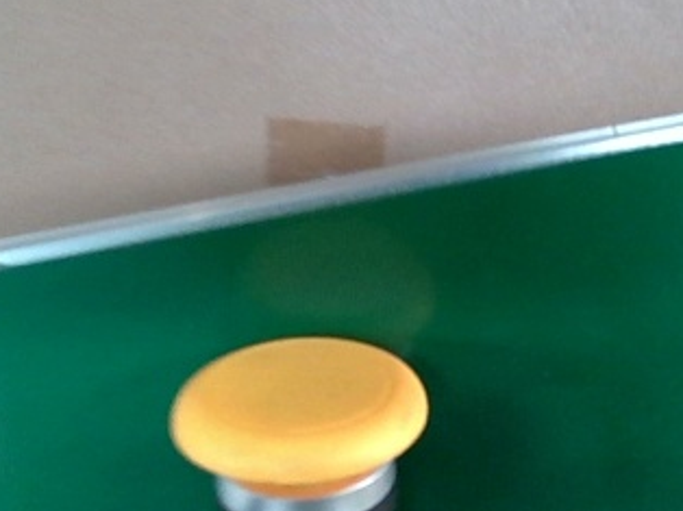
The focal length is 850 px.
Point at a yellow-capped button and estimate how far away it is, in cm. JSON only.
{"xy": [303, 414], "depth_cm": 13.4}
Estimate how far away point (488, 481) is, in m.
0.15
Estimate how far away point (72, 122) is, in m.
0.21
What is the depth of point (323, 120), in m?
0.20
